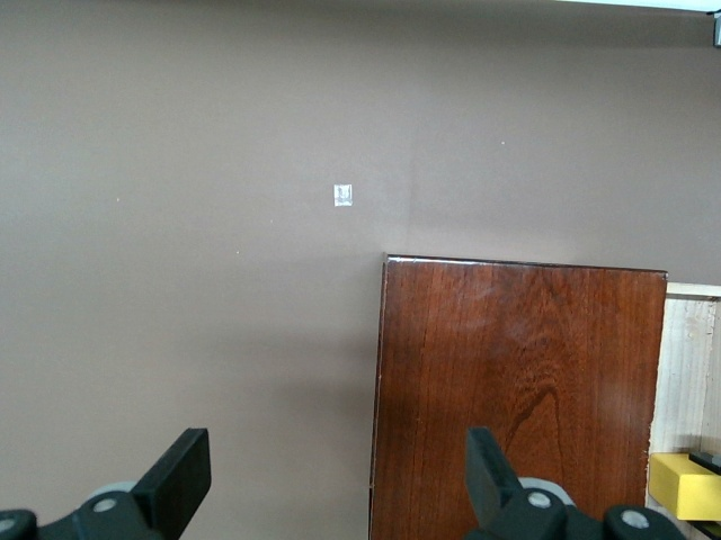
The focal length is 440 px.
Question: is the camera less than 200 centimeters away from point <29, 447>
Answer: Yep

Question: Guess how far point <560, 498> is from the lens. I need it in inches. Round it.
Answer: 4 inches

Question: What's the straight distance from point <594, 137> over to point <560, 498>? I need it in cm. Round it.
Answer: 60 centimeters

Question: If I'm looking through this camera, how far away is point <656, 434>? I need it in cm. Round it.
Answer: 50 centimeters

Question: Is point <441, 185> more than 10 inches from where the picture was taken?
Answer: Yep

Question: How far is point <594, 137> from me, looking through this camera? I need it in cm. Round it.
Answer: 59 centimeters

